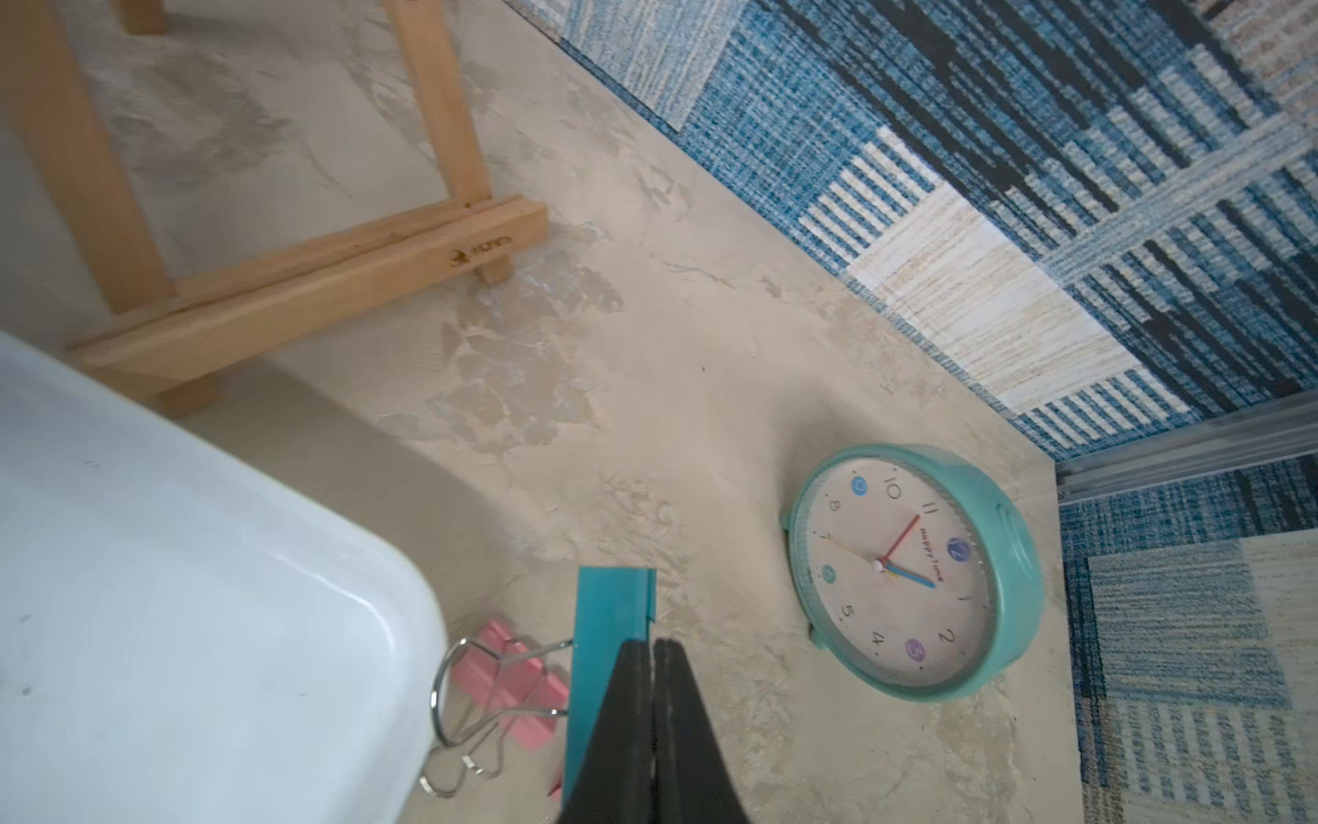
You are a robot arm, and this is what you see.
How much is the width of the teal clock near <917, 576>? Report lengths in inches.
My estimate is 5.0 inches.
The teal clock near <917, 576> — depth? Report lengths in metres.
I'd say 0.238 metres.
